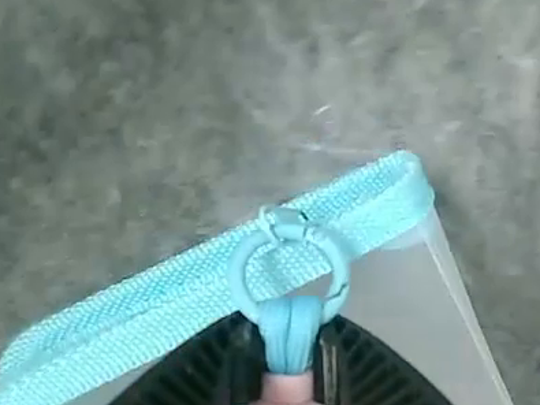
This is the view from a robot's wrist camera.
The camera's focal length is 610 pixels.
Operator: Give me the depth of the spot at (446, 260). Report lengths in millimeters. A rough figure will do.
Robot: 188mm
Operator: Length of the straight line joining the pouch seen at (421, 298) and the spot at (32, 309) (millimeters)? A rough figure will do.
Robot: 114mm
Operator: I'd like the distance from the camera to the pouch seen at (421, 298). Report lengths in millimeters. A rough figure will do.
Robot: 183mm
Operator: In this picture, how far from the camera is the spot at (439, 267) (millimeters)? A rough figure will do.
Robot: 187mm
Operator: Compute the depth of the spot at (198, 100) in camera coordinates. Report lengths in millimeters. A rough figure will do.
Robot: 183mm
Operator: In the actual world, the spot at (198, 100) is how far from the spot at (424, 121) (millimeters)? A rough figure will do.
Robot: 68mm
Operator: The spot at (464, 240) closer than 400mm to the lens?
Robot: yes
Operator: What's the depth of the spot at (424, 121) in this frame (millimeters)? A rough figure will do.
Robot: 186mm
